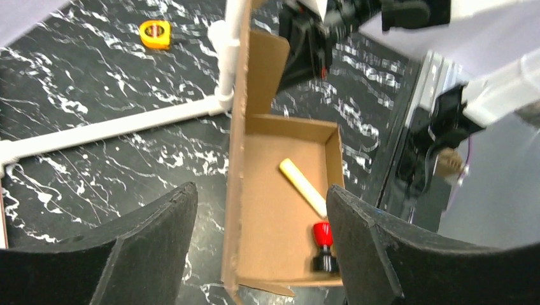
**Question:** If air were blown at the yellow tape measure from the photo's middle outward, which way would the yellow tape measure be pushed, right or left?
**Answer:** left

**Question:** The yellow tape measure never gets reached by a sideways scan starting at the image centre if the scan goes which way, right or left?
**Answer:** right

